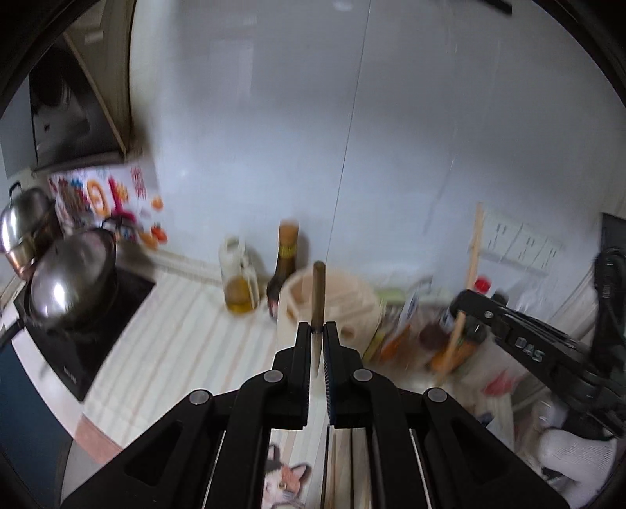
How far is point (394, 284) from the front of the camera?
44.3 cm

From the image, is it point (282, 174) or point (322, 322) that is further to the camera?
point (282, 174)

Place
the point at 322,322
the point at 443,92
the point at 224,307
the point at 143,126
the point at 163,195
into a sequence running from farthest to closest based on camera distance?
1. the point at 224,307
2. the point at 163,195
3. the point at 143,126
4. the point at 443,92
5. the point at 322,322

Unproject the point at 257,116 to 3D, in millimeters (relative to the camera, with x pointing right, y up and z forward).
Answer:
(-92, 233, 313)

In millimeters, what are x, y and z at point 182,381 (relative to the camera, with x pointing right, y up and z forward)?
(-271, -231, 391)

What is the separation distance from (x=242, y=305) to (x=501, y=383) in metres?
0.621

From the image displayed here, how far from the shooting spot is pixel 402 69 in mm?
228

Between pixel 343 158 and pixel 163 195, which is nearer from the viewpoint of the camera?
pixel 343 158

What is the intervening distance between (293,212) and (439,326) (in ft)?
1.172

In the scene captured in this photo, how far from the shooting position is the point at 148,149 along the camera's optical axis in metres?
0.371

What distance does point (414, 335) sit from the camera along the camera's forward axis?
0.429 metres

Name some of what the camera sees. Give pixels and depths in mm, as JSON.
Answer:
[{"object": "holder", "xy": [332, 301], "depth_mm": 340}]

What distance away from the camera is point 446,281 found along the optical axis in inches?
17.91

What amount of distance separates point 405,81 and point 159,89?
42.1 cm

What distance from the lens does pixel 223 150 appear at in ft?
1.186

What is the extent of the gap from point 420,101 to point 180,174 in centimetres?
44.8

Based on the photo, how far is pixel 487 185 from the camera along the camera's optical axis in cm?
30.6

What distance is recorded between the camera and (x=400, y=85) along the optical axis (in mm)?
246
